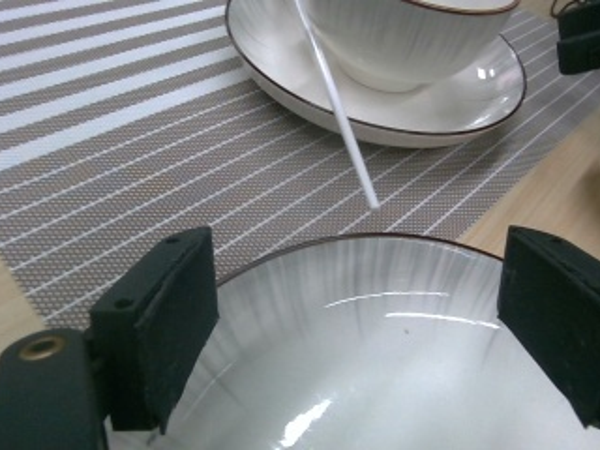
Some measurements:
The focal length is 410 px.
### between the plate at (372,329) and the thin white stick at (340,113) which is further from camera
Tell me briefly.
The thin white stick is further.

### Is it the spot at (72,235) or the spot at (104,150) that's closer to the camera? Tell me briefly.
The spot at (72,235) is closest.

### Which sits in front relative to the camera, the spot at (147,374) or the spot at (248,375)? Tell me briefly.
The spot at (147,374) sits closer.

### Estimate how far from the lens the spot at (531,109) is. Tell me briefly.
Depth: 27.6 centimeters.

### distance from camera to the spot at (235,145)? Tell me briefly.
Maybe 21.0 centimeters.

### At what distance from the camera does the spot at (449,175) appear? Tell me briefly.
About 22.1 centimeters.

